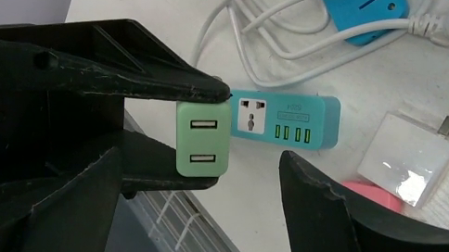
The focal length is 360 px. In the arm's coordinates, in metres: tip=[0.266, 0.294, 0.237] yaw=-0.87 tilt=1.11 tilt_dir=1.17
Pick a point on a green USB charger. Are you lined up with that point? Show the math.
Green USB charger: pixel (203, 125)
Where the gripper would land if it went straight down: (370, 145)
Error right in the picture ~ -0.012 m
Error up in the picture ~ 0.013 m
Picture right, in the arm's axes = (cos(yaw), sin(yaw)) = (cos(-0.87), sin(-0.87)) = (0.645, -0.764)
Picture up, in the arm's axes = (-sin(yaw), cos(yaw)) = (0.764, 0.645)
Move = error right * picture right + error up * picture up = -0.012 * (0.645, -0.764) + 0.013 * (0.764, 0.645) = (0.002, 0.018) m
New position = tip + move = (0.266, 0.294) + (0.002, 0.018) = (0.268, 0.312) m
Distance to move = sqrt(0.002**2 + 0.018**2) = 0.018 m
Lined up (within 0.02 m)? 0.018 < 0.02, so yes
